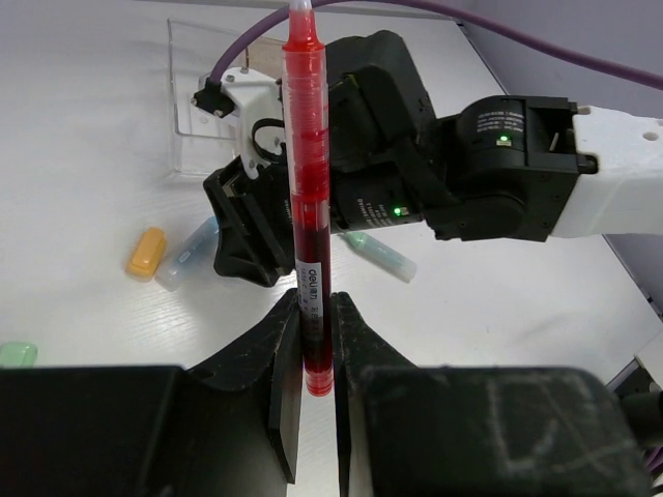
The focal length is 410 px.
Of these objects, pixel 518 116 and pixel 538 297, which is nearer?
pixel 518 116

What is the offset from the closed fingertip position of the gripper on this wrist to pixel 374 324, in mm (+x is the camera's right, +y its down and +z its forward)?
(49, 60, 292)

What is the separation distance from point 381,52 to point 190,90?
346mm

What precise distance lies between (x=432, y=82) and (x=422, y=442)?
748mm

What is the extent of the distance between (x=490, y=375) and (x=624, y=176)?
0.220 metres

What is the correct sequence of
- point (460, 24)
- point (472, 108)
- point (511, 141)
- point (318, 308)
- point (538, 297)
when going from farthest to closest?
1. point (460, 24)
2. point (538, 297)
3. point (472, 108)
4. point (511, 141)
5. point (318, 308)

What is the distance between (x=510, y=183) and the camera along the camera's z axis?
21.6 cm

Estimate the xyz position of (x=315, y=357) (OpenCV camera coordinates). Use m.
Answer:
(-0.006, 0.032, 0.127)

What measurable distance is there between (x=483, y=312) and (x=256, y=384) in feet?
1.621

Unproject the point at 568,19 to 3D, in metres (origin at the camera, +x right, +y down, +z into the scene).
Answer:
(0.418, -0.421, 0.717)

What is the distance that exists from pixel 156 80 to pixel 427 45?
0.499 metres

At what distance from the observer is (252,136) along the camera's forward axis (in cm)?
27.2

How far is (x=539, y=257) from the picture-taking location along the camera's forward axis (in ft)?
1.992

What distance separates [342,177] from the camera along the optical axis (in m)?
0.266

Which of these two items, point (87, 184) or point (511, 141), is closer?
point (511, 141)

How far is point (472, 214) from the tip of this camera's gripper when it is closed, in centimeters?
12.2

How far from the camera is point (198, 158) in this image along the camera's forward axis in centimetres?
44.0

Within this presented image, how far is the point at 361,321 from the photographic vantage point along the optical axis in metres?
0.109

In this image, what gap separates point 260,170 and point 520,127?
168 mm

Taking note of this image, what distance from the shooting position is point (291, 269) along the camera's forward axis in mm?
322

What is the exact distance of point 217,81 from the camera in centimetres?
26.5

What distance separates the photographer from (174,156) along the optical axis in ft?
1.408

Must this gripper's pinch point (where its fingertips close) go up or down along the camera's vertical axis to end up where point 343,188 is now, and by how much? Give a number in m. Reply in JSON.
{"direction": "up", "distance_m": 0.059}

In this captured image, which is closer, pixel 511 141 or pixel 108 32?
pixel 511 141

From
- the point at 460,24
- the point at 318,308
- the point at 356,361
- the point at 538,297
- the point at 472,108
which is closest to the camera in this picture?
the point at 356,361

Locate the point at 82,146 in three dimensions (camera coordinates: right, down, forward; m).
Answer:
(-0.247, -0.106, 0.393)

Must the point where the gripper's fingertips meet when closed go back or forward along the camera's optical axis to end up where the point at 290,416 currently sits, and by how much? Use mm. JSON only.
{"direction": "back", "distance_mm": 50}
